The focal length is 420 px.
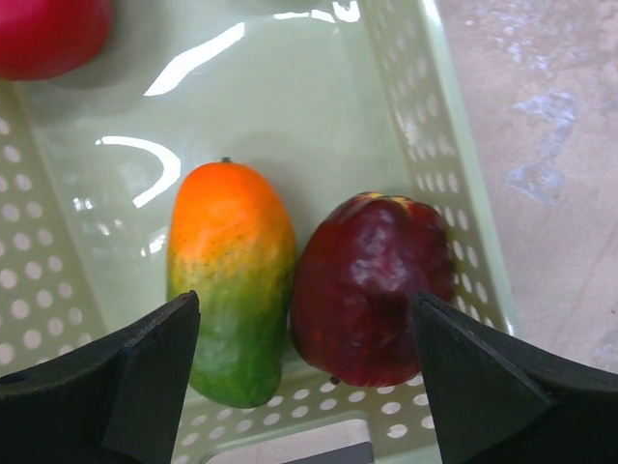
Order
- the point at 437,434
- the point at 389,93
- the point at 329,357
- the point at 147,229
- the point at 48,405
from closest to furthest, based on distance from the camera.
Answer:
the point at 48,405 < the point at 437,434 < the point at 329,357 < the point at 389,93 < the point at 147,229

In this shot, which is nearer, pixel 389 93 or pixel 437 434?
pixel 437 434

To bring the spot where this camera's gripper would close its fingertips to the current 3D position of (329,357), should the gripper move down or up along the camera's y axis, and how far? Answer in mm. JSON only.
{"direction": "down", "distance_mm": 23}

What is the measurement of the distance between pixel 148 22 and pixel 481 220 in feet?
0.641

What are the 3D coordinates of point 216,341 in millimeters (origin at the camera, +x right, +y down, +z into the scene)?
(-41, 49, 186)

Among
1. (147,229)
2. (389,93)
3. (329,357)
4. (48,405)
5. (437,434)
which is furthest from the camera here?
(147,229)

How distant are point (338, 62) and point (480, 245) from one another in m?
0.126

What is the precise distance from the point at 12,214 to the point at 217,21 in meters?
0.140

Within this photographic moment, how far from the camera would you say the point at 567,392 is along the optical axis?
0.204 ft

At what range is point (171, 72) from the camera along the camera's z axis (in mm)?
224

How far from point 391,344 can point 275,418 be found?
0.080 metres

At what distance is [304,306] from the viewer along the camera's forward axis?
0.178 meters

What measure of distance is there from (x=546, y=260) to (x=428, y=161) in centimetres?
10.3

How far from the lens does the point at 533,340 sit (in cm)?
23.5

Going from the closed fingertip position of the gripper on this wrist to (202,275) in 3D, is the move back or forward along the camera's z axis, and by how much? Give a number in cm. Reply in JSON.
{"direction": "forward", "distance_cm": 3.2}

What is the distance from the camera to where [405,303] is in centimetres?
16.1

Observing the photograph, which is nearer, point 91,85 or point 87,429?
point 87,429

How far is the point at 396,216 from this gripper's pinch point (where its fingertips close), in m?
0.053

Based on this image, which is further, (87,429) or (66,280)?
(66,280)

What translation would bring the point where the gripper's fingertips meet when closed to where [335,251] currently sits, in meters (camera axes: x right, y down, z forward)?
(0.012, -0.020, 0.021)

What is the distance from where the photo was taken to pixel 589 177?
223 mm

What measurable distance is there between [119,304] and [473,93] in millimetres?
230

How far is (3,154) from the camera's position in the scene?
0.205 m

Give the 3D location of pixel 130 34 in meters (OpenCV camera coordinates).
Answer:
(-0.095, -0.105, 0.223)

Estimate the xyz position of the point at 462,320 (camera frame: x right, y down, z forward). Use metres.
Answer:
(0.042, 0.024, 0.114)

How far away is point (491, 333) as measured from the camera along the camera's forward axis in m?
0.104

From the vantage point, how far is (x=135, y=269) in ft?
0.787
